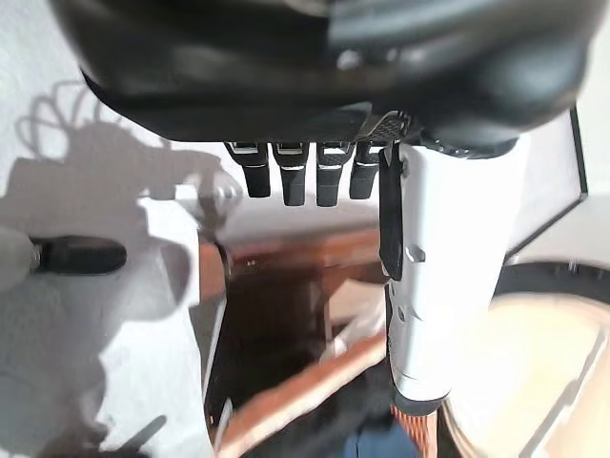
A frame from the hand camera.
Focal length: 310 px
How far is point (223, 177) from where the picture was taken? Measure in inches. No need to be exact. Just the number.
24
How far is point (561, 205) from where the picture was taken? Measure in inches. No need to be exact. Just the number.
54
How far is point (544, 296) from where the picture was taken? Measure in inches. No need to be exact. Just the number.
17
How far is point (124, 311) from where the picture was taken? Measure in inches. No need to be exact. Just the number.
21
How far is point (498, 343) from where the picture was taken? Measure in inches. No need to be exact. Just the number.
17
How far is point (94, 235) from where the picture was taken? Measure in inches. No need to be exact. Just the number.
20
